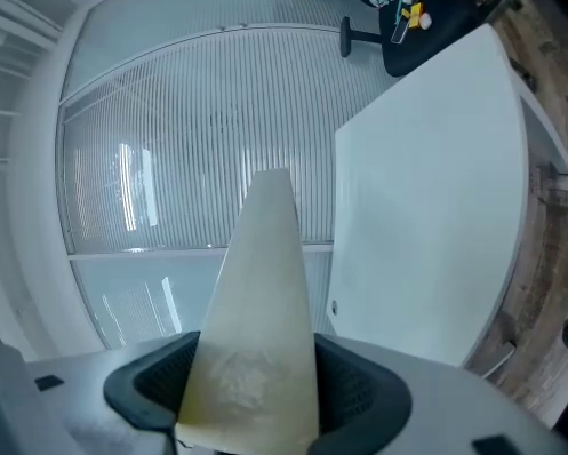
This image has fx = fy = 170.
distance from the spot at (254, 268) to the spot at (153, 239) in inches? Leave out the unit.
30.7

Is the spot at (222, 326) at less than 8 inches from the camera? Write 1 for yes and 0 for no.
1

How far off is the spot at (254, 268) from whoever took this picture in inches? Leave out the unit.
4.5

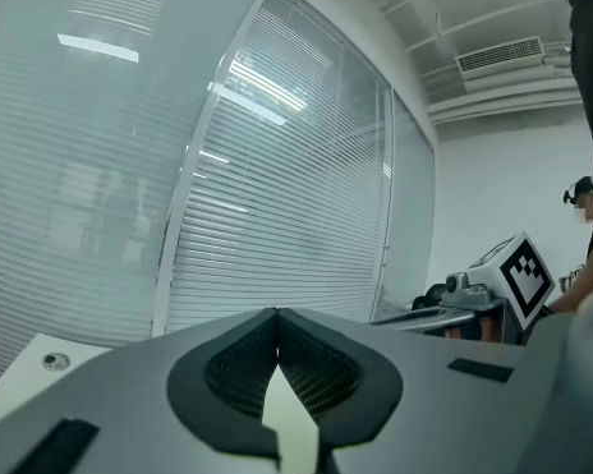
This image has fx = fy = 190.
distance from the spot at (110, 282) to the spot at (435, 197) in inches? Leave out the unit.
89.3

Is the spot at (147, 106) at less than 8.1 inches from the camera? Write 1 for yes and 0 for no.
0

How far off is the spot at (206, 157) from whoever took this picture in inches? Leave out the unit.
17.6

